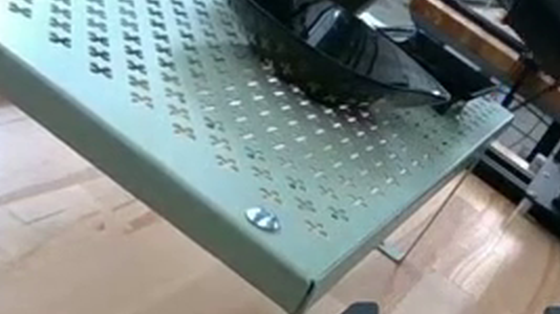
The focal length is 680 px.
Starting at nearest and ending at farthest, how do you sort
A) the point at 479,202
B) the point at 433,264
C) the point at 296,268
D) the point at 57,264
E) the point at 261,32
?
1. the point at 296,268
2. the point at 261,32
3. the point at 57,264
4. the point at 433,264
5. the point at 479,202

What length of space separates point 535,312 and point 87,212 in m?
0.367

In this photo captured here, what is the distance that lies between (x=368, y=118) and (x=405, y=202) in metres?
0.071

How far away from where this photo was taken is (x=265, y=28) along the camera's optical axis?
295 millimetres

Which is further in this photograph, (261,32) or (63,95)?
(261,32)

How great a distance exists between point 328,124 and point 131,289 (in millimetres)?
155

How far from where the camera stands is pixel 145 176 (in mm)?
194

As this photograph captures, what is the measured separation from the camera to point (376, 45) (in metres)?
0.337

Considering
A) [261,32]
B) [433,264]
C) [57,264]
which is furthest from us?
[433,264]

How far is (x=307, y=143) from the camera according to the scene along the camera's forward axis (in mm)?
251

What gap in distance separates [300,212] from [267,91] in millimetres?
85

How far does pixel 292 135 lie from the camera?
25.2 centimetres

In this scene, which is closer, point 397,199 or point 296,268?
point 296,268

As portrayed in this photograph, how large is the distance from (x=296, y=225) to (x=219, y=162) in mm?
31

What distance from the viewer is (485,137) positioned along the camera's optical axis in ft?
1.217

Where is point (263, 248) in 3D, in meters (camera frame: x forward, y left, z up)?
(0.179, 0.004, -0.024)

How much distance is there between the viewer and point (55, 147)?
45.1 centimetres

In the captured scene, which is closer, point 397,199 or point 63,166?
point 397,199

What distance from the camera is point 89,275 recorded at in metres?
0.366

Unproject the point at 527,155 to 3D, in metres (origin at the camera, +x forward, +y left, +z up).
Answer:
(0.858, -0.325, 0.004)

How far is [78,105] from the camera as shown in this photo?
0.662 feet

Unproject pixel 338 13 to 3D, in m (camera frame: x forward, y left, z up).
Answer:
(0.340, -0.030, 0.070)

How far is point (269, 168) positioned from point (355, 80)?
8.1 centimetres
